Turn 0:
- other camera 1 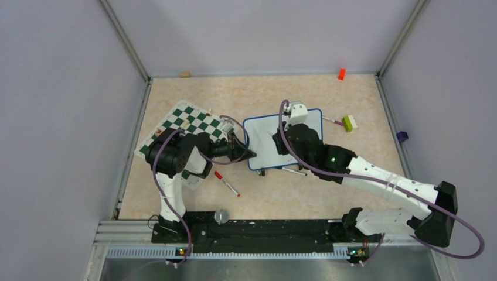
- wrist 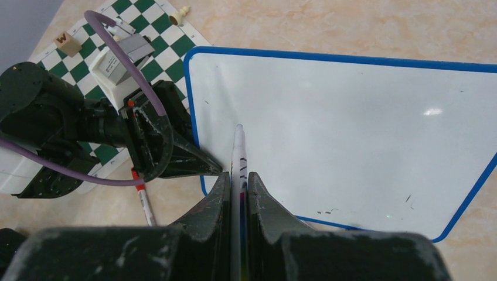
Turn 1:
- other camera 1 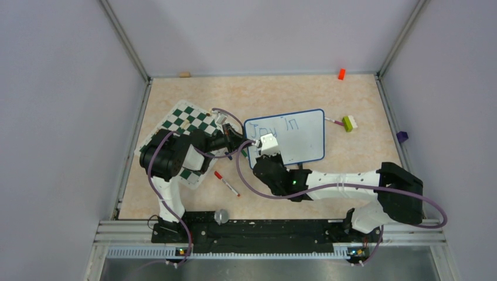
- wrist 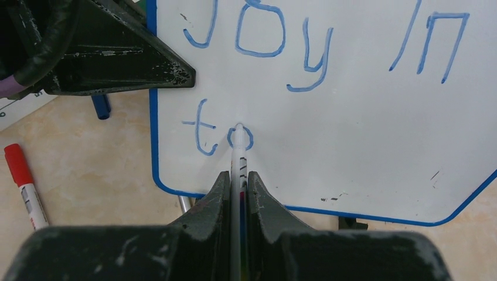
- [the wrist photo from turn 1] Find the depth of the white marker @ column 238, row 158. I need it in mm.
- 156 millimeters.
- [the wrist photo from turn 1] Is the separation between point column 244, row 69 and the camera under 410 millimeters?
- Yes.
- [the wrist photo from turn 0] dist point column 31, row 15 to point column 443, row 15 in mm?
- 805 millimeters.
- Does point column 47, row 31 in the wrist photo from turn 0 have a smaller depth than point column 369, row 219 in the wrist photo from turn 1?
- No.
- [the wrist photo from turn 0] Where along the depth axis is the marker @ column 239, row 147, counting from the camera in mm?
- 169 millimeters.
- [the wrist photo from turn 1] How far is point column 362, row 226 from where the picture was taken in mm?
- 242 millimeters.
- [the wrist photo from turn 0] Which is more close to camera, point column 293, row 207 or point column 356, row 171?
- Point column 356, row 171.
